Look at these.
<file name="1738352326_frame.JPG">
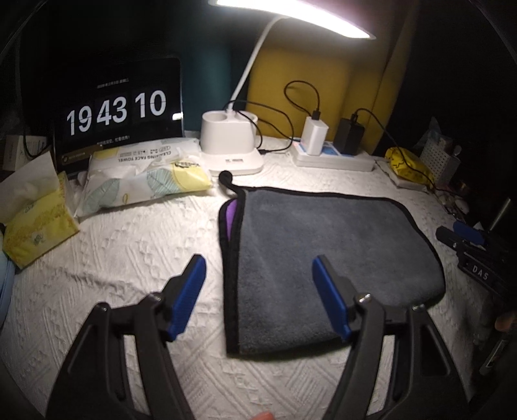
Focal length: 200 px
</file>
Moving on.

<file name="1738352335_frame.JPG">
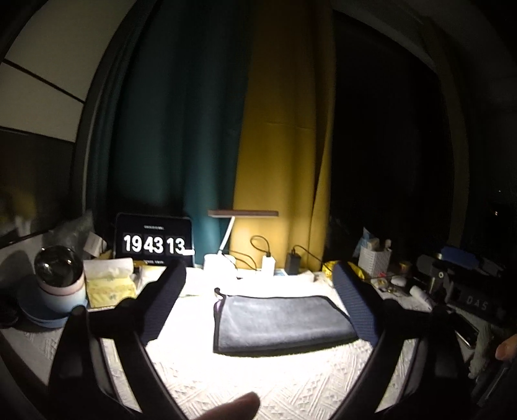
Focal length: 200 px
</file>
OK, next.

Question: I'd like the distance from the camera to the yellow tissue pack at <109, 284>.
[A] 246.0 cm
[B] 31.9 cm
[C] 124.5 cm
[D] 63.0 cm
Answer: [B] 31.9 cm

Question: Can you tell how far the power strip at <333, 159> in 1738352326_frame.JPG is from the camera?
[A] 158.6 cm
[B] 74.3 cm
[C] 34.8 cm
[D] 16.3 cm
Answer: [C] 34.8 cm

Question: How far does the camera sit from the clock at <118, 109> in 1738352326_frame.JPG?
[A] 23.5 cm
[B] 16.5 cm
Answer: [A] 23.5 cm

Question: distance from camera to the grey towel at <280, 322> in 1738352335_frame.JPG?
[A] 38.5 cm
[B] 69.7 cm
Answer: [A] 38.5 cm

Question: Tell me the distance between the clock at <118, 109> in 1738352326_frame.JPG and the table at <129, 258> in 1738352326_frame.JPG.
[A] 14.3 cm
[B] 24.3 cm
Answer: [B] 24.3 cm

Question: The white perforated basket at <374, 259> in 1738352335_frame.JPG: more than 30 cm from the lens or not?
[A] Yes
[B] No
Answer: [A] Yes

